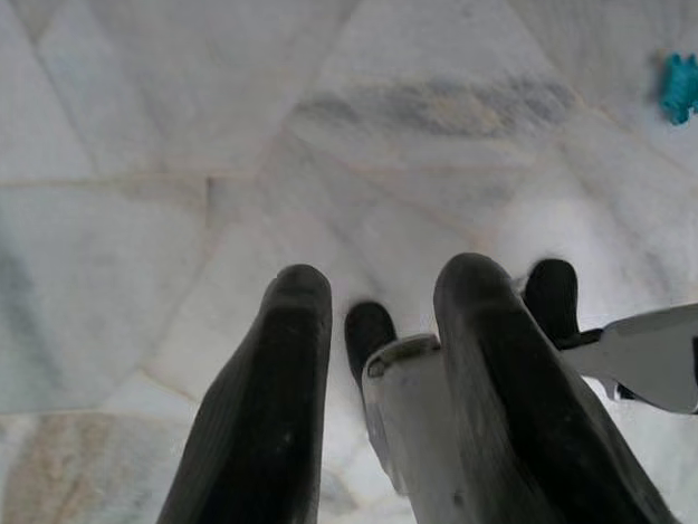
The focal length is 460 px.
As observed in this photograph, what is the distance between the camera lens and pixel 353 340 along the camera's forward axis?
605mm

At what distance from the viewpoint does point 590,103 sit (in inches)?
24.54

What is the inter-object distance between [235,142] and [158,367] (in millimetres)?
323

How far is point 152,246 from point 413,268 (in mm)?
356

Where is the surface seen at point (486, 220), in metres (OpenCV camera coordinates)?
(0.192, -0.057, 0.626)

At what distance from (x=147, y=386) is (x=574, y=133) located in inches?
27.07

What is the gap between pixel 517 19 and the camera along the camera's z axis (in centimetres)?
61.2

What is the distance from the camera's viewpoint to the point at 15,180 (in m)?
0.60

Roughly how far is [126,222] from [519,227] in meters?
0.54

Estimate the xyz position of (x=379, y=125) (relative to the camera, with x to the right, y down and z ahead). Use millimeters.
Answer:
(42, -184, 611)

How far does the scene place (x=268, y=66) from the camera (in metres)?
0.60

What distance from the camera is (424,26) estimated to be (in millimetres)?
607

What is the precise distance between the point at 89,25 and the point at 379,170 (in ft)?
1.40

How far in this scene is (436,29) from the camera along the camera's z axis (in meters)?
0.61

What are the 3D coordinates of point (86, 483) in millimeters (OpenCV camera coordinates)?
(-361, 304, 619)

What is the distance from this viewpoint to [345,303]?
24.53 inches

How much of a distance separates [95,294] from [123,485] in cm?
26.7

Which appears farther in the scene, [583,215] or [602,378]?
[583,215]

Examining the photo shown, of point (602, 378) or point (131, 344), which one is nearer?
point (602, 378)

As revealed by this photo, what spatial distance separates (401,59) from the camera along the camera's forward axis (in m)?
0.61
